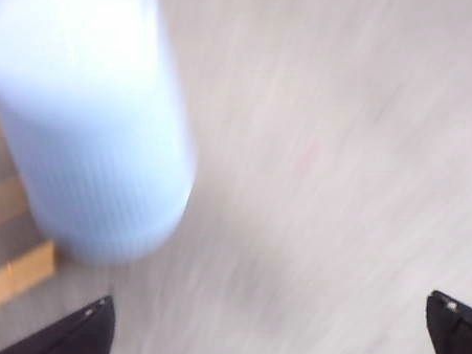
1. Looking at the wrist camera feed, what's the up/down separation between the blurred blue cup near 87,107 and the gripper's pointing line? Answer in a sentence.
For the arm to point straight at the blurred blue cup near 87,107, its up/down shift in the gripper's own frame is 5.0 cm up.
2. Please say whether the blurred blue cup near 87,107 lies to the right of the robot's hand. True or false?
false
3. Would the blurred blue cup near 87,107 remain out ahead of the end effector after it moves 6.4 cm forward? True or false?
false
